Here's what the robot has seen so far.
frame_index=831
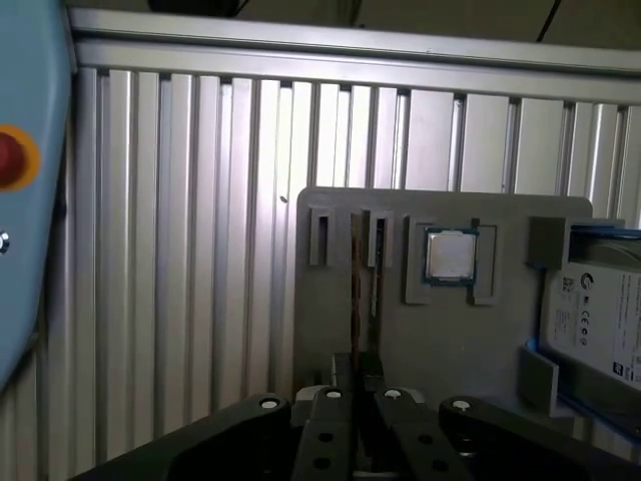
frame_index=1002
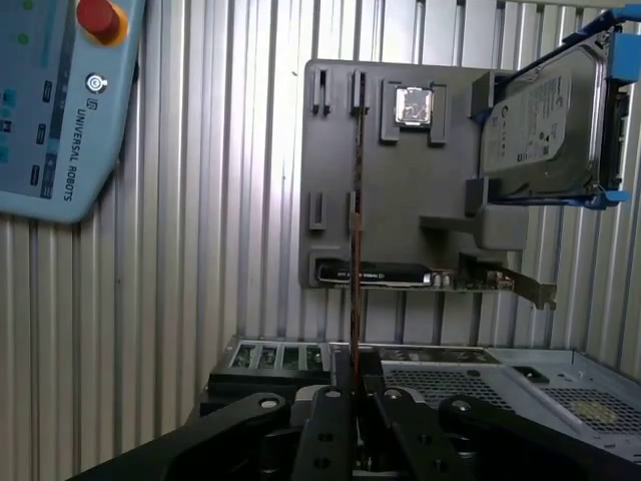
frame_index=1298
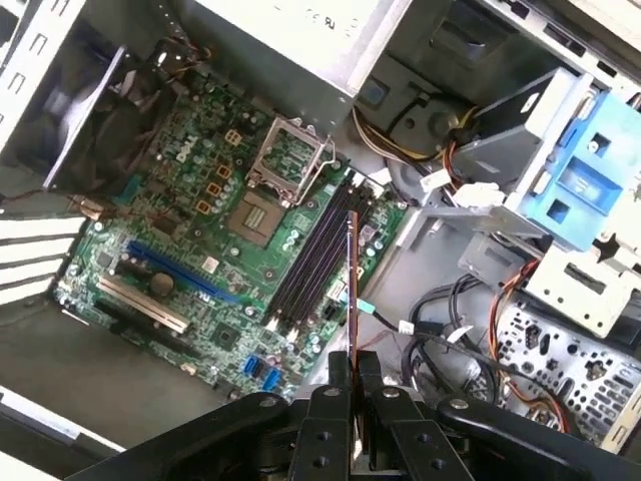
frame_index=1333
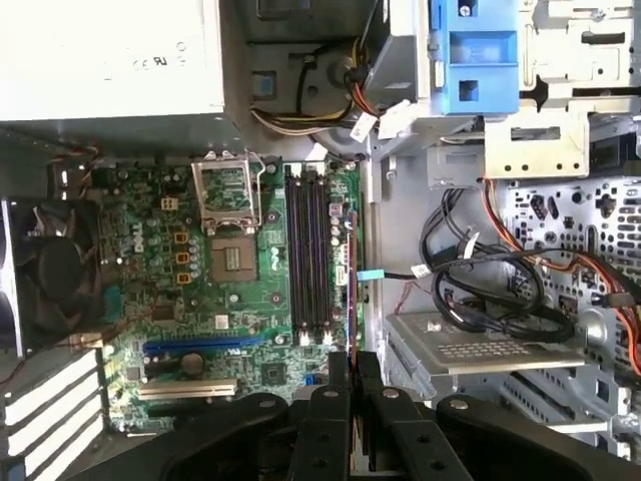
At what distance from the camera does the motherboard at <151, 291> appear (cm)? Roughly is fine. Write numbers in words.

Thirty-six centimetres

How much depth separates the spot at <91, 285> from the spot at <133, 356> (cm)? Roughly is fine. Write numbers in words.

Seven centimetres

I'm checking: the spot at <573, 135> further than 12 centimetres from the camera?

Yes

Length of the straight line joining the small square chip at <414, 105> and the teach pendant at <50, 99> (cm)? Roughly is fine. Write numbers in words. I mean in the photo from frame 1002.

Thirty-two centimetres

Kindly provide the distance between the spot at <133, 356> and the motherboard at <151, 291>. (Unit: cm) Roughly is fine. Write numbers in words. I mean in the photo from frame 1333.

Six centimetres

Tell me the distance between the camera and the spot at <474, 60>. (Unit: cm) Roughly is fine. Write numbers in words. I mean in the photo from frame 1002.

Thirty-eight centimetres

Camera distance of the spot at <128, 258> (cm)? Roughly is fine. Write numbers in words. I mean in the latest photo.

Thirty-six centimetres

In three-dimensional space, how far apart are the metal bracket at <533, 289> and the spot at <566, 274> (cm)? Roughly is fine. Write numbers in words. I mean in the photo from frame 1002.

Sixteen centimetres

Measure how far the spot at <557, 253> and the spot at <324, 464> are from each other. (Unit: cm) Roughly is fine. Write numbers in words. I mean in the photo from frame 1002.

Forty centimetres

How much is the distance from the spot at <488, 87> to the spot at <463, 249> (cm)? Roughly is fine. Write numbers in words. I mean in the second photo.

Fifteen centimetres

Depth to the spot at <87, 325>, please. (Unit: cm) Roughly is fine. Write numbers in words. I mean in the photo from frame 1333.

Twenty-nine centimetres

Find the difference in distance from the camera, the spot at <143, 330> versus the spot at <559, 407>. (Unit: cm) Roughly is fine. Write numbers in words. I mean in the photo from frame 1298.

Ten centimetres

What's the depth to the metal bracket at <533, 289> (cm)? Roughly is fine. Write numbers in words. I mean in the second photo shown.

Twenty-eight centimetres

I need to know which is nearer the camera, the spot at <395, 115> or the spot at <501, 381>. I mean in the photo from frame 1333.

The spot at <395, 115>

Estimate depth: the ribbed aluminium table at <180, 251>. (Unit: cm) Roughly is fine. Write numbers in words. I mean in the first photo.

Twenty-seven centimetres

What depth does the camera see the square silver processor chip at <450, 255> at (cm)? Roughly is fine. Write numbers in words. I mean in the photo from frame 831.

Twenty-six centimetres

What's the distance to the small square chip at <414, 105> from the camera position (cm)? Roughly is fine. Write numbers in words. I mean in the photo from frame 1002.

Thirty-six centimetres

